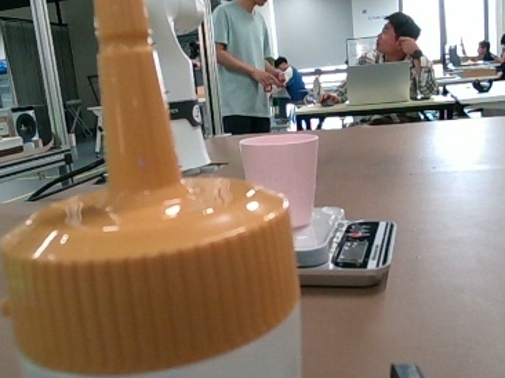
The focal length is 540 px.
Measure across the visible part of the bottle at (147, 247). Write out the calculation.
Real size ~ 4.7 cm
Edges: (1, 253), (291, 243)
Apparent size = sqrt((291 - 1)**2 + (253 - 243)**2) = 290 px
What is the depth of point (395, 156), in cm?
108.7
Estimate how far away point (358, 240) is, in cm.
51.1
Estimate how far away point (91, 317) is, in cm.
7.8
